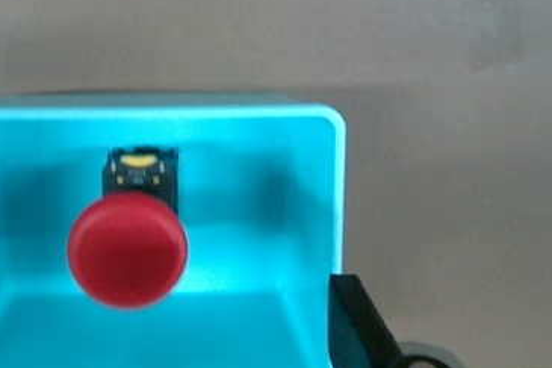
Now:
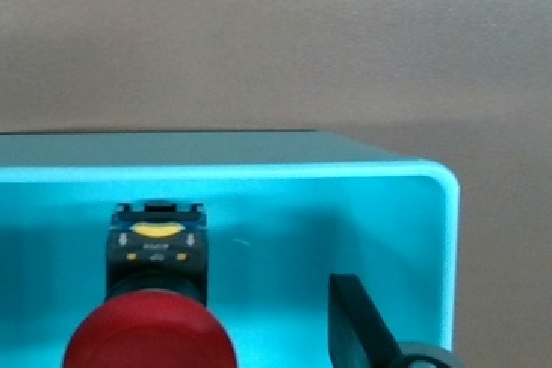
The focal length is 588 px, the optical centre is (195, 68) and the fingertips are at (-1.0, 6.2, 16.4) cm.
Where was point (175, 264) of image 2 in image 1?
[152, 187]
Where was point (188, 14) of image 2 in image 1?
[162, 2]
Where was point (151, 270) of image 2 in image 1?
[134, 189]
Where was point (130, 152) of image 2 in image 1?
[116, 103]
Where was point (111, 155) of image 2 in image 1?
[101, 104]
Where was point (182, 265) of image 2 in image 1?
[156, 188]
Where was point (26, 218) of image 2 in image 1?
[47, 159]
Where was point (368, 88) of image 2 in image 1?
[304, 58]
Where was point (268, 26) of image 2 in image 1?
[224, 11]
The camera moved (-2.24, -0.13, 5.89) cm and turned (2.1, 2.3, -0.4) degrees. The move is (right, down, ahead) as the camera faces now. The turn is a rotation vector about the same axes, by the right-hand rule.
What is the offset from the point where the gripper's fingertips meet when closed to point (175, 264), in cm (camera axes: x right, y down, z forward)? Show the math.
In image 1: (152, 187)
Lens distortion: small
With the camera's turn undone = (152, 187) rotated by (-2.1, -2.3, 0.4) degrees = (127, 210)
Shift in y = 210 - 264 = -54 px
Pixels from centre = 210 - 68 = 142 px
Depth = (focal length * move down - pixels from centre * move ahead) / shift = (588 * (-0.13) - 142 * 5.89) / (-54) = (-76.44 - 836.38) / (-54) = -912.82 / (-54) = 16.9 cm
Right of the camera = (x - centre x) * depth / focal length = (175 - 195) * 16.9 / 588 = -0.6 cm
Down from the camera = (y - centre y) * depth / focal length = (264 - 68) * 16.9 / 588 = 5.6 cm
Offset = (right, down, depth) - fingertips = (-0.6, 5.6, 16.9) - (-1.0, 6.2, 16.4) = (0.4, -0.6, 0.5) cm
If I closed now, would that point be between the fingertips? maybe
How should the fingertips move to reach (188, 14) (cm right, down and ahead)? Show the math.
In image 1: (162, 2)
Lens distortion: small
With the camera's turn undone = (162, 2) rotated by (-2.1, -2.3, 0.4) degrees = (139, 23)
Shift in x = 139 - 188 = -49 px
Pixels from centre = 139 - 195 = -56 px
Depth = (focal length * move right - pixels from centre * move ahead) / shift = (588 * (-2.24) - (-56) * 5.89) / (-49) = (-1317.12 - (-329.84)) / (-49) = -987.28 / (-49) = 20.1 cm
Right of the camera = (x - centre x) * depth / focal length = (188 - 195) * 20.1 / 588 = -0.2 cm
Down from the camera = (y - centre y) * depth / focal length = (14 - 68) * 20.1 / 588 = -1.8 cm
Offset = (right, down, depth) - fingertips = (-0.2, -1.8, 20.1) - (-1.0, 6.2, 16.4) = (0.8, -8.0, 3.7) cm
If I closed now, would that point be between the fingertips? no
